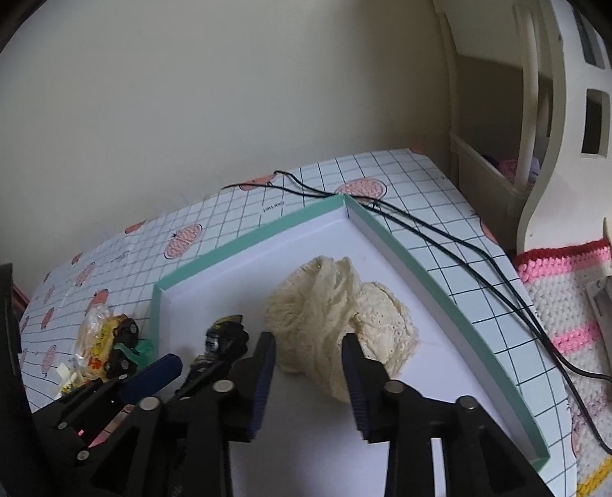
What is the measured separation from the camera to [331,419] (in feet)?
0.445

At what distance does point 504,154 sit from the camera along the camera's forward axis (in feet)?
1.204

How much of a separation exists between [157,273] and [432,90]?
530mm

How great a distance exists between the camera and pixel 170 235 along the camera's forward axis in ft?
1.229

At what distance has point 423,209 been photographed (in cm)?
26.1

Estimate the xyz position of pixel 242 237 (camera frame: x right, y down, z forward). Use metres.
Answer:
(-0.065, -0.012, 0.255)

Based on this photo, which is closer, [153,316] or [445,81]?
[153,316]

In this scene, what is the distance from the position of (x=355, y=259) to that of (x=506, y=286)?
0.477ft

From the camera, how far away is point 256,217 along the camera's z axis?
13.03 inches

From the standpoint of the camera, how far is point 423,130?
15.35 inches

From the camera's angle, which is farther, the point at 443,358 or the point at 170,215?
the point at 170,215

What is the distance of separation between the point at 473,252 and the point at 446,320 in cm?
9.1

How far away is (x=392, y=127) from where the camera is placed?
39.1 cm

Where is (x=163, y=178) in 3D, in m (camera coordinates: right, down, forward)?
(-0.283, -0.146, 0.433)

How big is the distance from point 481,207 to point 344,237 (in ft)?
0.900

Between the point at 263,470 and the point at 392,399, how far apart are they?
0.404 ft

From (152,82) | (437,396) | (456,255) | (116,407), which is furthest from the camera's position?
(152,82)

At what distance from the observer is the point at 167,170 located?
0.425m

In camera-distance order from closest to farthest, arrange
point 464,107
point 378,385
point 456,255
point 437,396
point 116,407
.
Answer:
point 378,385 → point 116,407 → point 437,396 → point 456,255 → point 464,107

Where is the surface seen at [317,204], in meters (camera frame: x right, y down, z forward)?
(0.012, -0.046, 0.262)

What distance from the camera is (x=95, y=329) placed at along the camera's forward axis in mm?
227

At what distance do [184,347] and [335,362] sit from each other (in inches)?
6.18

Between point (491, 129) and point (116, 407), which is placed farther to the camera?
point (491, 129)
